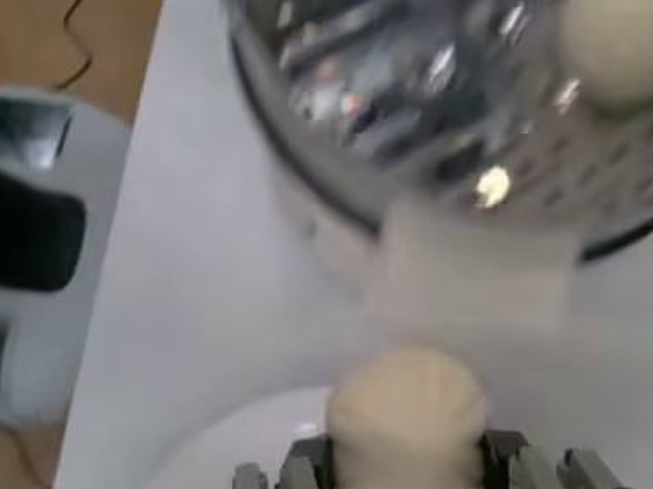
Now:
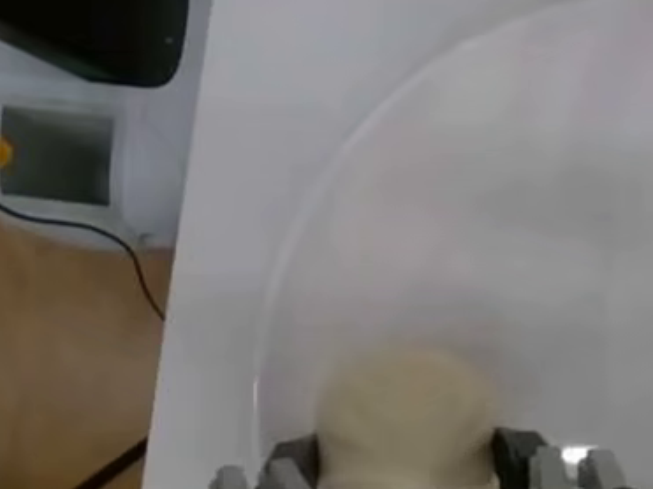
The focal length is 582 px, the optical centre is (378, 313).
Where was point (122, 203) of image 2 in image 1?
[11, 391]
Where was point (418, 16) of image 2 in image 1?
[208, 374]
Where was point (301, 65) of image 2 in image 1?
[134, 406]
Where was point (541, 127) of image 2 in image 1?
[276, 451]
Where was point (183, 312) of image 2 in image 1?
out of view
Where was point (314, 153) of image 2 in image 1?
[139, 463]
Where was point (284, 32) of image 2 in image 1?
[123, 385]
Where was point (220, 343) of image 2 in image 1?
out of view
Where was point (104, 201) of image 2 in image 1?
out of view
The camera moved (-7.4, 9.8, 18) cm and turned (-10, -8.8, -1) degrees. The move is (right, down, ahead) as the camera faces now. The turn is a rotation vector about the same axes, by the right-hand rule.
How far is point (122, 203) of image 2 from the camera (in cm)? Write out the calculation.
Same point in image 1: (11, 391)
Lens distortion: small
Without the rotation = (11, 391) rotated by (10, 8.8, 1) degrees = (127, 282)
Shift in y = 282 - 203 = 79 px
Pixels from centre = 282 - 313 = -31 px
Depth = (focal length × move down - pixels from centre × move ahead) / shift = (582 × 9.8 - (-31) × 18) / 79 = (5703.6 - (-558)) / 79 = 6261.6 / 79 = 79.3 cm
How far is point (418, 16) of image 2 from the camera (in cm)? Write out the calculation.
Same point in image 1: (208, 374)
Lens distortion: small
Without the rotation = (208, 374) rotated by (10, 8.8, 1) degrees = (302, 270)
Shift in y = 270 - 16 = 254 px
Pixels from centre = 270 - 313 = -43 px
Depth = (focal length × move down - pixels from centre × move ahead) / shift = (582 × 9.8 - (-43) × 18) / 254 = (5703.6 - (-774)) / 254 = 6477.6 / 254 = 25.5 cm
